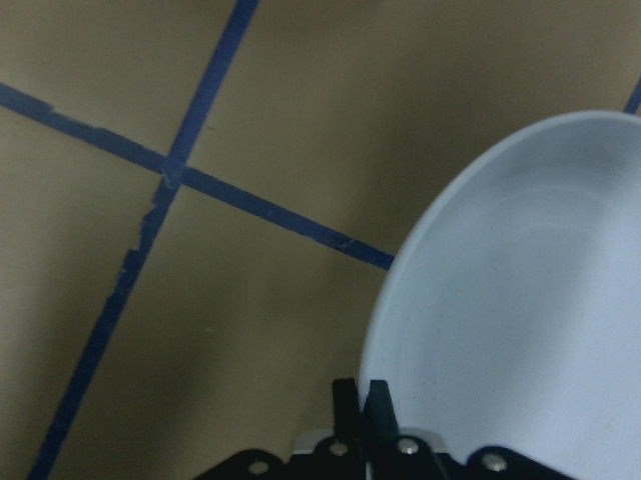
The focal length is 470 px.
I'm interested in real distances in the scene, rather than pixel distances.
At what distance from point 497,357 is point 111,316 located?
0.201m

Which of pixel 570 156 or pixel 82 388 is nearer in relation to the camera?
pixel 570 156

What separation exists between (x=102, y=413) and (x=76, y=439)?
21 mm

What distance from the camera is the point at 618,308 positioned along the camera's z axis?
0.204 meters

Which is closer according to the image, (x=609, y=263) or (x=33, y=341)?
(x=609, y=263)

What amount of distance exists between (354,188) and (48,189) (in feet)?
0.541

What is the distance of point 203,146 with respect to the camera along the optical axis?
0.257 m

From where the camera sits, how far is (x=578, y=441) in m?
0.202

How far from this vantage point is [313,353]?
0.948 feet

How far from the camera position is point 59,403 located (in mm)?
263

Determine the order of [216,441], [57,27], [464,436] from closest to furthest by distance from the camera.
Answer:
1. [464,436]
2. [57,27]
3. [216,441]

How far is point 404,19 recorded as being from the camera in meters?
0.268

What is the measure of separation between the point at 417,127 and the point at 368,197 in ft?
0.169

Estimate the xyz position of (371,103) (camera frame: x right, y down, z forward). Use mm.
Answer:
(25, -79, 274)

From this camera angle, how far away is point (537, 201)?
195 mm

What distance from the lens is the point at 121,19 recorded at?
233 mm

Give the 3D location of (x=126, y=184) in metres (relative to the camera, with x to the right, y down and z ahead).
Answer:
(-0.108, -0.029, 0.249)

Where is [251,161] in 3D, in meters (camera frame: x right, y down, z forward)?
(-0.044, -0.044, 0.266)

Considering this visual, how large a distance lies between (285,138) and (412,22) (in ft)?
0.324

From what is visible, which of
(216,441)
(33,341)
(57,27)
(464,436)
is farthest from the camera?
(216,441)

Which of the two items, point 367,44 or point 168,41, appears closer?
point 168,41

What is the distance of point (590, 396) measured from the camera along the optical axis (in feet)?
0.670

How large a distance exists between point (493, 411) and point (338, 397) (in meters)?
0.081
